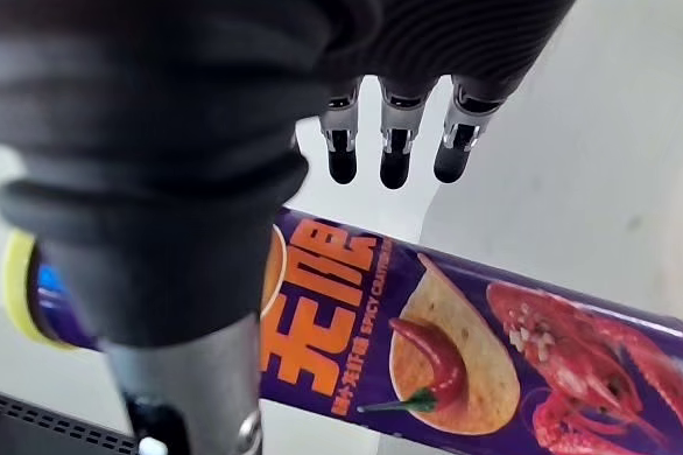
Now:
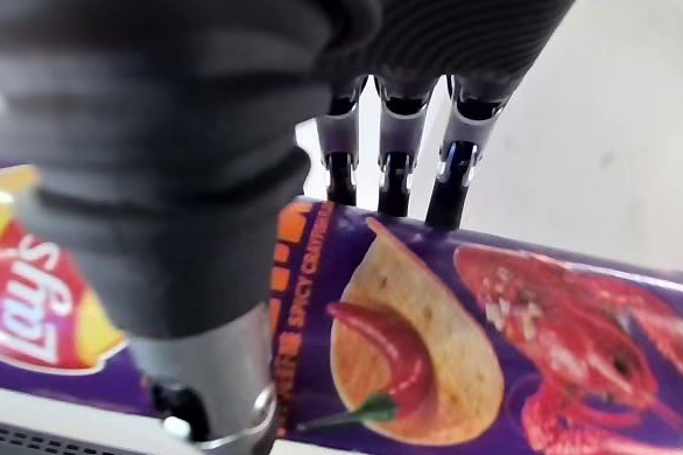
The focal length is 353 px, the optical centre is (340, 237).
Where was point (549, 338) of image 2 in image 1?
[558, 361]
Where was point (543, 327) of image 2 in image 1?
[554, 352]
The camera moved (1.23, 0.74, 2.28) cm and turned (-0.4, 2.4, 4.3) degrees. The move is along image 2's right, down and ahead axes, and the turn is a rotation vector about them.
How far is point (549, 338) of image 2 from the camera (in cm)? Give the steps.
In image 1: (558, 361)
Lens distortion: small
With the camera's turn undone = (558, 361) rotated by (0.4, -2.4, -4.3) degrees = (546, 340)
Parallax in x = 546 − 549 = -3 px, too small to triangulate
Depth by eye ≈ 9.5 cm
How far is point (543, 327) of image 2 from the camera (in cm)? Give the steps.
In image 1: (554, 352)
Lens distortion: small
With the camera's turn undone = (554, 352) rotated by (0.4, -2.4, -4.3) degrees = (541, 331)
Parallax in y = 331 − 327 = 4 px, too small to triangulate
Depth by eye ≈ 9.5 cm
